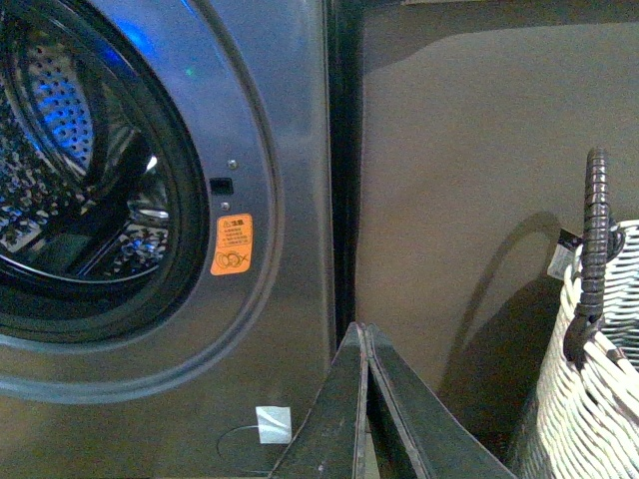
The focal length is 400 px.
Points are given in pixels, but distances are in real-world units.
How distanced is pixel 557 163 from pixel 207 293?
332 millimetres

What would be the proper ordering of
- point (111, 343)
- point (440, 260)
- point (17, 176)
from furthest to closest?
1. point (17, 176)
2. point (111, 343)
3. point (440, 260)

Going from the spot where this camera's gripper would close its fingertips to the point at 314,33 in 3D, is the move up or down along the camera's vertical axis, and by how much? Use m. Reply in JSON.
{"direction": "up", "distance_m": 0.164}

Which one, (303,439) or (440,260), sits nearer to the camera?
(303,439)

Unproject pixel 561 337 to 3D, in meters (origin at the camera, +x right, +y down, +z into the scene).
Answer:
(0.157, 0.061, 0.256)

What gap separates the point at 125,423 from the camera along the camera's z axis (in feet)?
1.56

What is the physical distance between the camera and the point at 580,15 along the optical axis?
27.4cm

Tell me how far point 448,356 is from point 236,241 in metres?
0.27

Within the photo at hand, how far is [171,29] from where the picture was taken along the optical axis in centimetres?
26.4

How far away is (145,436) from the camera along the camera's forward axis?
1.598 ft

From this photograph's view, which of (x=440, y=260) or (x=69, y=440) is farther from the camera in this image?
(x=69, y=440)

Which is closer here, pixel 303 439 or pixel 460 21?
pixel 303 439

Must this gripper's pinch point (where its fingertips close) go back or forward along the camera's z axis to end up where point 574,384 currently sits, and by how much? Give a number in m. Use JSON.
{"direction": "forward", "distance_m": 0.141}

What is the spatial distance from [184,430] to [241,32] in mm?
444

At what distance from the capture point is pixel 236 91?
285 millimetres

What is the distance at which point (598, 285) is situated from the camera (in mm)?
219

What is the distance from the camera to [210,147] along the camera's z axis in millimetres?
309

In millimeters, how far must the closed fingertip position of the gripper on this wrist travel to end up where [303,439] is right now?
40

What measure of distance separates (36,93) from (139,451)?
652mm

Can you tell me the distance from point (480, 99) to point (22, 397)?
0.57m

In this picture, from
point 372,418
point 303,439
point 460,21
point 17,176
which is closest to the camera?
point 303,439

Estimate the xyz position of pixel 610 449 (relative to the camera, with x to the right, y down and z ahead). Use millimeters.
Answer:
(158, 112, 214)

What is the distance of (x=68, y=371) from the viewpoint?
443mm

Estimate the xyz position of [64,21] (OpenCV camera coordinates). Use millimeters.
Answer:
(-173, -151, 267)

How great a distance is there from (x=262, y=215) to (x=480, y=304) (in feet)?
0.79

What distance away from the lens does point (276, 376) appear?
43.3cm

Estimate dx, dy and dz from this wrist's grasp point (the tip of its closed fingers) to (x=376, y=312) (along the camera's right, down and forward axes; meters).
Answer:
(0.053, 0.051, 0.325)
